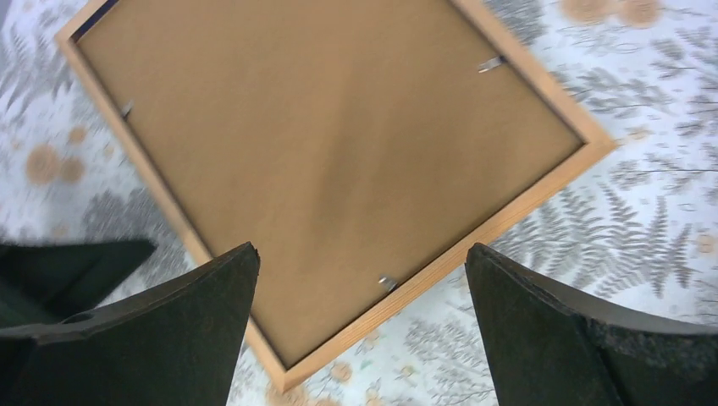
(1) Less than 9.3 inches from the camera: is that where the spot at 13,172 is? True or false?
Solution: False
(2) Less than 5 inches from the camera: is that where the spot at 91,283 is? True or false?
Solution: False
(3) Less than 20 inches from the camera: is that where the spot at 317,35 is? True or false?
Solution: True
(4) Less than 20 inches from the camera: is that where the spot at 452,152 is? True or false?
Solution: True
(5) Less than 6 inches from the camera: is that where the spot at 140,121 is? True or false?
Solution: False
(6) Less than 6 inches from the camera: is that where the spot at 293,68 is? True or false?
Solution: False
